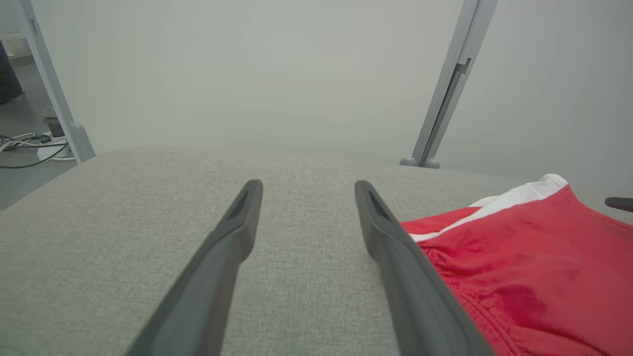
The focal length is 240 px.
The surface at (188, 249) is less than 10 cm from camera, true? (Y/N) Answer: N
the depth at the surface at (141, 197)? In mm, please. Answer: I'd estimate 265 mm.
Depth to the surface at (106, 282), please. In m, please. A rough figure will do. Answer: It's about 0.18 m away.
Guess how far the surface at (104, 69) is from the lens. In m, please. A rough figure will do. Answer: I'd say 0.60 m.
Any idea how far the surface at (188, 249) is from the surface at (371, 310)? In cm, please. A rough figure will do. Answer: Looks like 16 cm.
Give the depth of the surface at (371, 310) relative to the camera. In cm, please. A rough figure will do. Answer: 17 cm.
